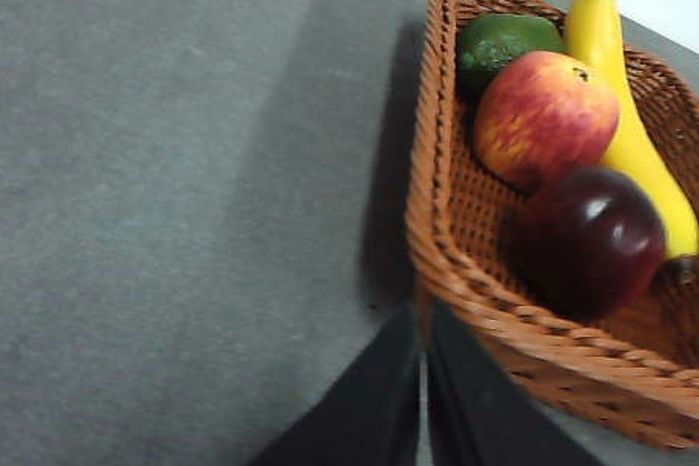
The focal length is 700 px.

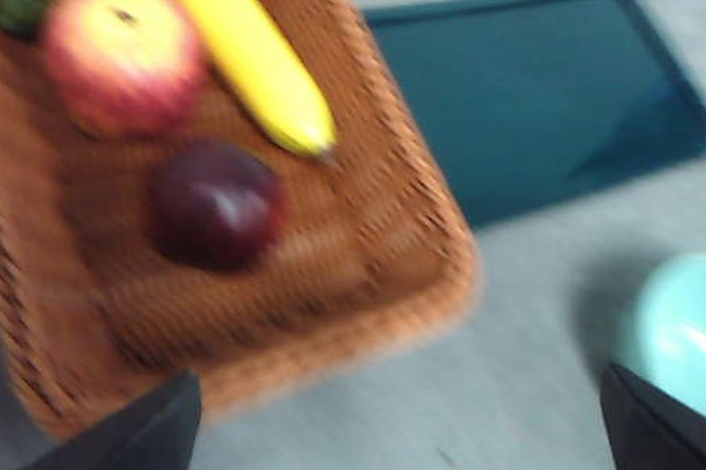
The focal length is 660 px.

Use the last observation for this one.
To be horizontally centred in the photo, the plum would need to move right.
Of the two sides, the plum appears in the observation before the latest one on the right.
